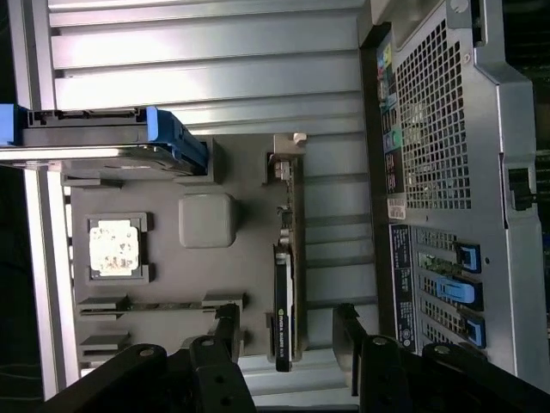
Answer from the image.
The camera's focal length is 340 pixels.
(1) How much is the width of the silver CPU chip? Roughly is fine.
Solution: About 4 cm.
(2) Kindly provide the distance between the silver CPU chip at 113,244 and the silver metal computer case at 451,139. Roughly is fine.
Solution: About 28 cm.
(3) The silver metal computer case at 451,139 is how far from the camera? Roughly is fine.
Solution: About 20 cm.
